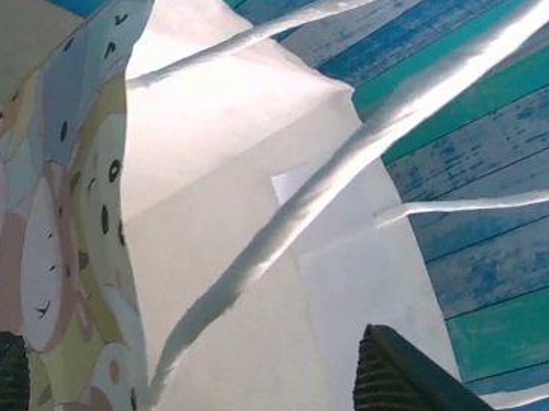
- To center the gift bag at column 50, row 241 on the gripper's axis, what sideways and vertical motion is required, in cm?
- The sideways and vertical offset from the gripper's axis to the gift bag at column 50, row 241 is 3.9 cm left and 2.2 cm down.
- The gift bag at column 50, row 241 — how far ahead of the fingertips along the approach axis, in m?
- The gift bag at column 50, row 241: 0.064 m.
